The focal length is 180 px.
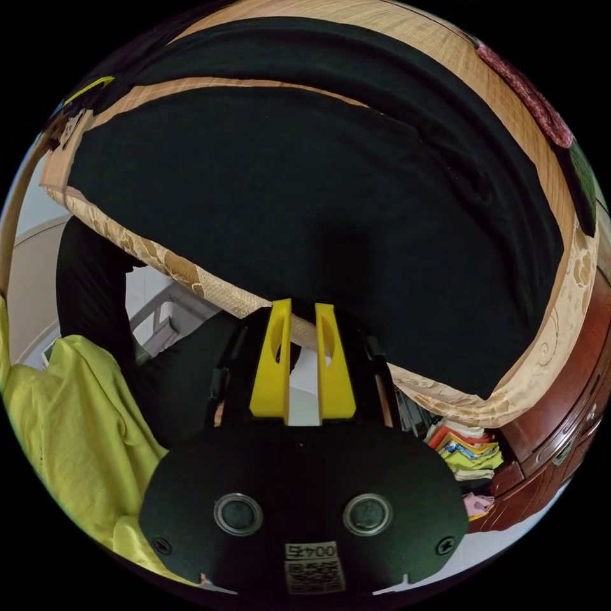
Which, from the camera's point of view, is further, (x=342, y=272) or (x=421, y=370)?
(x=421, y=370)

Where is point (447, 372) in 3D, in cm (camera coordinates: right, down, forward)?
(24.0, 11.1, 23.7)

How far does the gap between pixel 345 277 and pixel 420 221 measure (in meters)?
0.10

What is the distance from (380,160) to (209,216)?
18.1 centimetres

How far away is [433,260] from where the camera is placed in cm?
16.4

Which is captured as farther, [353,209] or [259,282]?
[259,282]

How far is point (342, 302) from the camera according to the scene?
19.3 cm

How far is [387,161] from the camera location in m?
0.12

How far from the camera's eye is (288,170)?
0.14 meters

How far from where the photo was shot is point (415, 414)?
20.14 inches

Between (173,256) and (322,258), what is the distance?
18.7 cm

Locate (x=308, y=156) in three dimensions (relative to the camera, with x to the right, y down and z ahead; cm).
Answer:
(0.0, -14.2, 13.0)

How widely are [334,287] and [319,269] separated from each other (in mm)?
25

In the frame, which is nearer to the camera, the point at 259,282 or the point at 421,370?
the point at 259,282

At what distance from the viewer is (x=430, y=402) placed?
0.39 m

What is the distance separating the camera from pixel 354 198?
0.14m

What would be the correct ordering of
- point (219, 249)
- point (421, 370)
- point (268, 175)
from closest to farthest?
1. point (268, 175)
2. point (219, 249)
3. point (421, 370)

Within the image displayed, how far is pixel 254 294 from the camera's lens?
0.20 metres

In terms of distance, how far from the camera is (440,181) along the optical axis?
0.12 meters

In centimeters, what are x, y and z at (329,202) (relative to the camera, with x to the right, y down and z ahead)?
(2.0, -10.0, 14.9)

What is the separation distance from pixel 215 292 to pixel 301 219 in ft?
0.45

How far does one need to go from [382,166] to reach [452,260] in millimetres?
130

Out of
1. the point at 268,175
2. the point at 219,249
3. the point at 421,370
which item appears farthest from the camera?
the point at 421,370
